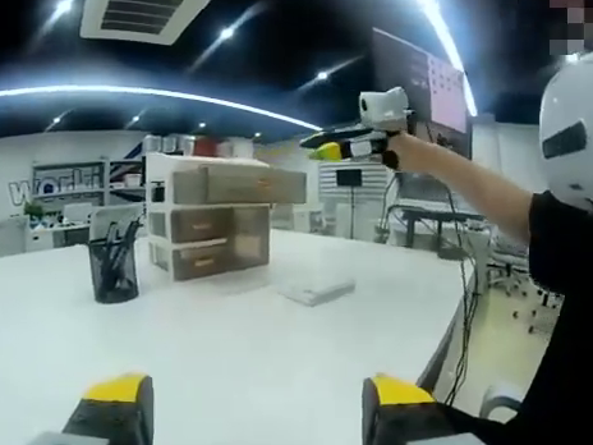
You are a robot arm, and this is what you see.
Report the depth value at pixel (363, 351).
about 25.7 cm
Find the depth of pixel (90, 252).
about 33.0 cm
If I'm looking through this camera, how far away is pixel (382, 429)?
about 6.7 cm
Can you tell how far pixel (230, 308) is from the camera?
about 36.3 cm
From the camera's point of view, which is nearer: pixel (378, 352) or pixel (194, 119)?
pixel (378, 352)
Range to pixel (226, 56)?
about 289.9 cm
